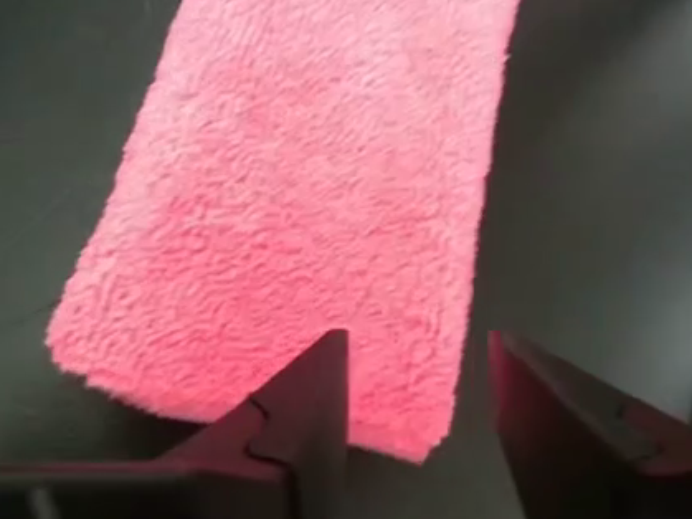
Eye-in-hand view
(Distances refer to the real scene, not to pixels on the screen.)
* **the spot at (23, 220) to the spot at (142, 90) straight line:** 46 mm
* **the spot at (23, 220) or the spot at (540, 28) in front:** the spot at (23, 220)
* **depth of the spot at (615, 359):** 181 mm
* **the spot at (225, 268) depth value:** 137 mm
* **nearer to lens (the spot at (418, 212) / the spot at (357, 437)):** the spot at (357, 437)
